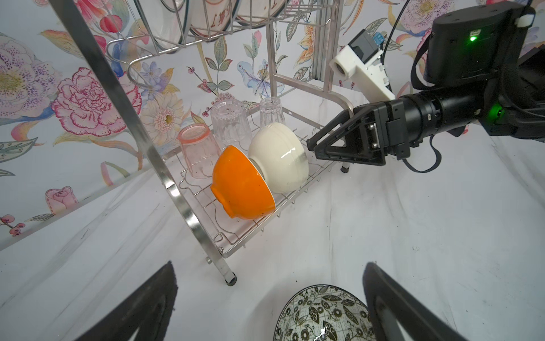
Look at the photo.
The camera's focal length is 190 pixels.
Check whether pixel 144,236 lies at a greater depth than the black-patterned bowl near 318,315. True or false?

true

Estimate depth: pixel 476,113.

roughly 23.0 centimeters

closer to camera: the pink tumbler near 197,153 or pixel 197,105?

the pink tumbler near 197,153

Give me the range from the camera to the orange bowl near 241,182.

roughly 25.0 centimeters

